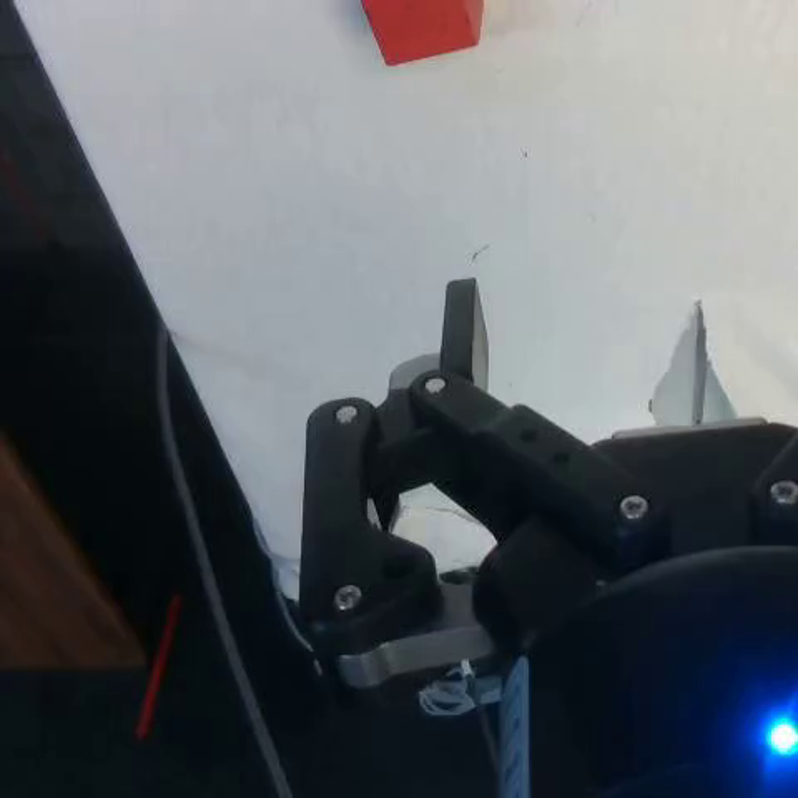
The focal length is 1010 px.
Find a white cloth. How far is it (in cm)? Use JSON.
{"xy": [665, 150], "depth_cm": 60.7}
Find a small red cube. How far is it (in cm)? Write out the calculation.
Location: (424, 25)
Edge pixels: (373, 33), (479, 33)
Apparent size = 479 − 373 = 106 px
True size ≈ 5.3 cm
Depth = focal length × true size / apparent size = 1010 × 5.3 / 106 = 50.5 cm
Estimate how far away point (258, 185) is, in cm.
63.2
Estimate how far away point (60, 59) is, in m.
0.571
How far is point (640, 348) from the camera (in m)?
0.729
